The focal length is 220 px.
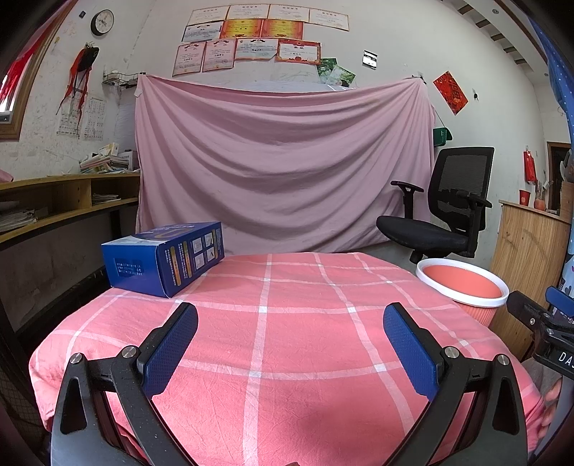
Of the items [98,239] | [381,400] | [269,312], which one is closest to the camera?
[381,400]

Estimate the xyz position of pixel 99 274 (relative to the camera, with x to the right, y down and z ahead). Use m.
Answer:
(-1.148, 0.198, 0.965)

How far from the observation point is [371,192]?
1194mm

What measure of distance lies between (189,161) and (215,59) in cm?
71.2

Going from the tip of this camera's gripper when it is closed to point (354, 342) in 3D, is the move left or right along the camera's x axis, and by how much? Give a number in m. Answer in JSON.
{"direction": "right", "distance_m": 0.067}

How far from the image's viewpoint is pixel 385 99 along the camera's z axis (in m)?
1.079

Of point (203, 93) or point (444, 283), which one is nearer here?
point (444, 283)

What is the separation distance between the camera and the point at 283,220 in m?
1.189

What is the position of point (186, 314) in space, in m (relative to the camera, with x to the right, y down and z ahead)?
(-0.049, 0.036, 0.095)

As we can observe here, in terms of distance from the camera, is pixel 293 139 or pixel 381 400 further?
pixel 293 139

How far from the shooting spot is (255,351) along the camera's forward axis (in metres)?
0.181

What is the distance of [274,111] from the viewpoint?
1.046 m

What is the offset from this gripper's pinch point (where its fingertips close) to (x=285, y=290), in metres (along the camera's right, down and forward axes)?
(-0.004, 0.035, 0.181)

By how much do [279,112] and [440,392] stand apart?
4.136ft

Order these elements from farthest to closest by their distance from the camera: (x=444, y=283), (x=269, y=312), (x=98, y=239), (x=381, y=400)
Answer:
(x=98, y=239) > (x=444, y=283) > (x=269, y=312) > (x=381, y=400)

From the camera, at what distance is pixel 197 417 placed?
103mm

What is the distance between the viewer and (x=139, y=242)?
0.834 ft

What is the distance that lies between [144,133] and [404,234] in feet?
4.672

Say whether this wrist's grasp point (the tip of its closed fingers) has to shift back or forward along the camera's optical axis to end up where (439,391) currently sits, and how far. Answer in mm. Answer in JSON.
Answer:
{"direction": "back", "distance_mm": 88}

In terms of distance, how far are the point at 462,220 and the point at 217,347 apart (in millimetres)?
1276

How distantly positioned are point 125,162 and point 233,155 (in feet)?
2.156

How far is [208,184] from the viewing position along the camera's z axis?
1.089 m

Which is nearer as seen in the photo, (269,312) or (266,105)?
(269,312)

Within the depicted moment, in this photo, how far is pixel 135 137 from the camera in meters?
0.906

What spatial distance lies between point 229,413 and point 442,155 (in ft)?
4.911

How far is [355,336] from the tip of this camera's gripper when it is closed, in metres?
0.121

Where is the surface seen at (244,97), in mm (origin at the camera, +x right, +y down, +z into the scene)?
(-240, -791, 1008)
